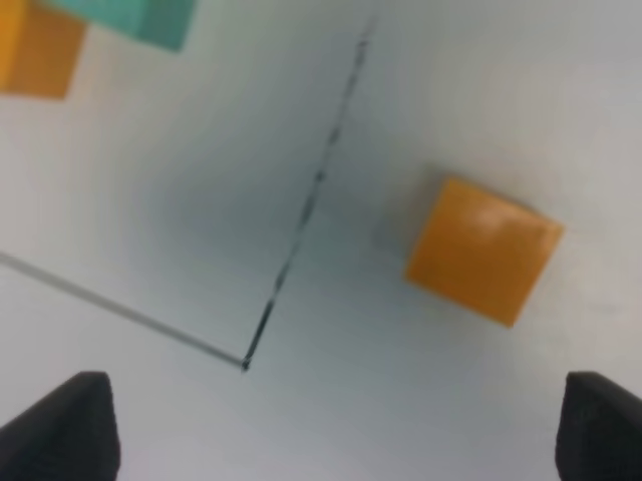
Identify the one closer to the camera: point <145, 231> or point <598, 38>.
=> point <598, 38>
Between point <358, 169> and point <114, 18>, how far is it (millimeters)? Number only.
=> 107
What's the camera depth reading for point <584, 177> (millimeters)? Number only.
=> 239
